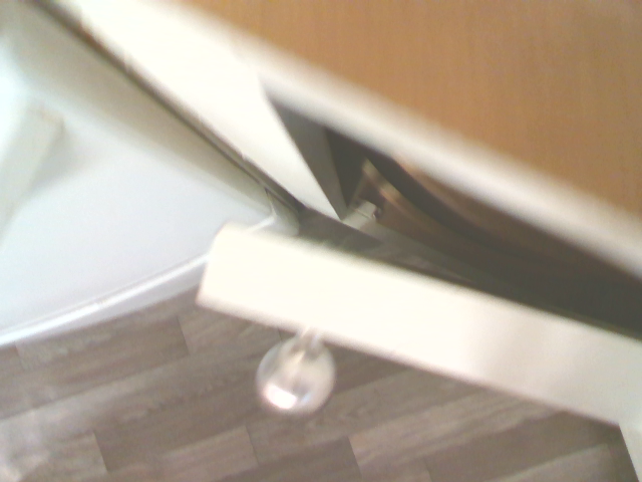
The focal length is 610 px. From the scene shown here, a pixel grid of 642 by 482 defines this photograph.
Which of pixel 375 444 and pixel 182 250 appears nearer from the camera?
pixel 182 250

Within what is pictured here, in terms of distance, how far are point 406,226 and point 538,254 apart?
0.559 feet

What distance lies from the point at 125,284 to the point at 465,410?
1.828 feet

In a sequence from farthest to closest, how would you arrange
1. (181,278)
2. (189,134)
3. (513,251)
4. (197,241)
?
(513,251)
(181,278)
(197,241)
(189,134)

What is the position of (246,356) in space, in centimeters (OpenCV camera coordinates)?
(-11.7, 18.6, 93.6)

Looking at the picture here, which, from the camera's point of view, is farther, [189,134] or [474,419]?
[474,419]

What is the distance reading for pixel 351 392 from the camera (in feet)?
3.048

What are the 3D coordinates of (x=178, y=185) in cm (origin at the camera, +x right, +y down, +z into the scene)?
(-8.4, -2.9, 35.3)

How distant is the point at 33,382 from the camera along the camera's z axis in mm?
954

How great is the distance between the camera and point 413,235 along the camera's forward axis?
2.723 ft

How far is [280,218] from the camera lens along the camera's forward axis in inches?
26.09

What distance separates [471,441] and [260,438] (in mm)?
320

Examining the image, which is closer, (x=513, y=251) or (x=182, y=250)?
(x=182, y=250)

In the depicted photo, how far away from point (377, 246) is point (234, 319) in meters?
0.247

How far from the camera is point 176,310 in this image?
0.940 m

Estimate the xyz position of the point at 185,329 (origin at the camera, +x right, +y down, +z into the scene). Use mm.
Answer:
(-211, 145, 940)

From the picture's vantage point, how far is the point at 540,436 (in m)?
0.917

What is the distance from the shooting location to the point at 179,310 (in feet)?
3.083

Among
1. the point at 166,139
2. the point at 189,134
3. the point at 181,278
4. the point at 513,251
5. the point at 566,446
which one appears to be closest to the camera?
the point at 166,139

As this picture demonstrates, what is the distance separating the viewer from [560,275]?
77.6cm

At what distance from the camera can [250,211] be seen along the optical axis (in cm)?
53.9

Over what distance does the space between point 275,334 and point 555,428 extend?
441mm

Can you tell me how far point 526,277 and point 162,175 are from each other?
23.83 inches
